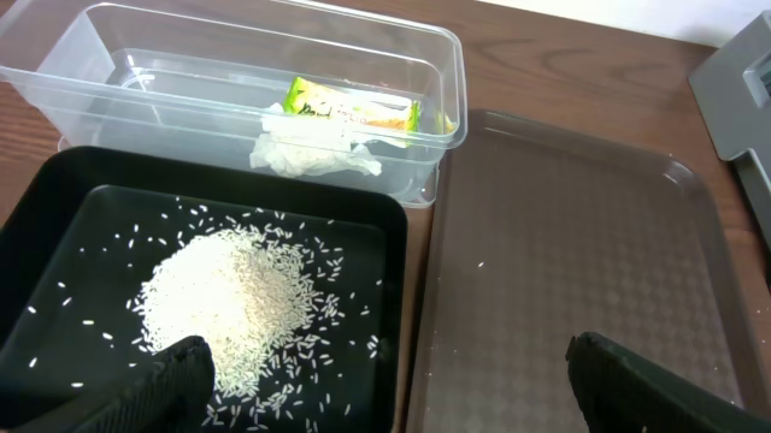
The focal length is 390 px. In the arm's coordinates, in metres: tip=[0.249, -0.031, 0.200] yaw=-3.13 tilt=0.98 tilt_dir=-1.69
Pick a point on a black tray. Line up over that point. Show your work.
Black tray: at (103, 190)
Where the gripper would land: (329, 408)
Error right in the image ≈ -0.199 m
Error up in the image ≈ 0.158 m
Image right, in the arm's axes = (cos(yaw), sin(yaw)) = (cos(-3.13), sin(-3.13)) = (-1.000, -0.012)
Image up, in the arm's axes = (-sin(yaw), cos(yaw)) = (0.012, -1.000)
Move = error right × image right + error up × image up = -0.199 × (-1.000, -0.012) + 0.158 × (0.012, -1.000) = (0.201, -0.156) m
Target = tip + move = (0.249, -0.031) + (0.201, -0.156) = (0.450, -0.187) m
Length of the move = √(0.201² + (-0.156)²) = 0.254 m
Already lined up (within 0.02 m)? 0.254 ≥ 0.02, so no
